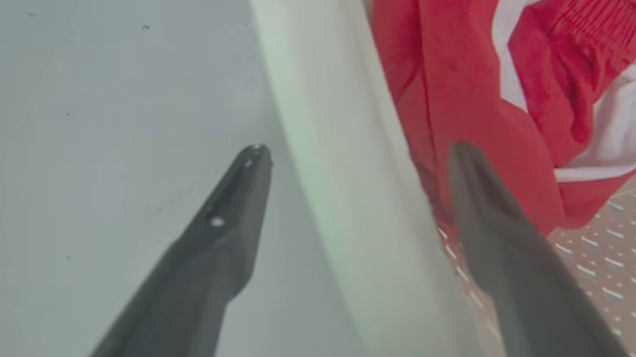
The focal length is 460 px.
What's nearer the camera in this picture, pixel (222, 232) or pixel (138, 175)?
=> pixel (222, 232)
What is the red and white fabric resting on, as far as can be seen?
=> The red and white fabric is resting on a light surface covered with small marks or holes.
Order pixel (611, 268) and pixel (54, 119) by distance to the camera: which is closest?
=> pixel (611, 268)
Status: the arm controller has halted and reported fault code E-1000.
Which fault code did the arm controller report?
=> E-1000
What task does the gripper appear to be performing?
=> The gripper appears to be grasping or approaching the pale edge located between its two fingers.
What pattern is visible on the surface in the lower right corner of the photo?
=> Rows of small, light marks or holes
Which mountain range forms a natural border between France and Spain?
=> The Pyrenees
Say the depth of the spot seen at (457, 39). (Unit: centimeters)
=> 15.4 cm
